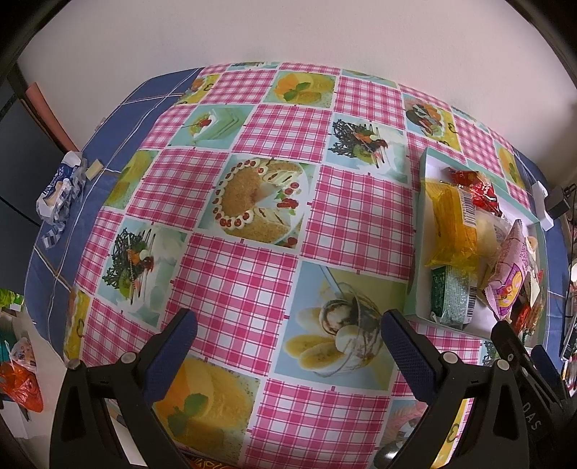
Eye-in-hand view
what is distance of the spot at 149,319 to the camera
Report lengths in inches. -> Approx. 8 in.
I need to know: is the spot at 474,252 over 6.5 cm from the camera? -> Yes.
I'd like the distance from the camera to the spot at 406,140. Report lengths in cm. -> Approx. 27 cm.
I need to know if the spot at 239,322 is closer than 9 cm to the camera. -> No.
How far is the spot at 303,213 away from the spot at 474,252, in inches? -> Approx. 7 in.
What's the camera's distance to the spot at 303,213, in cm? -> Approx. 23 cm.
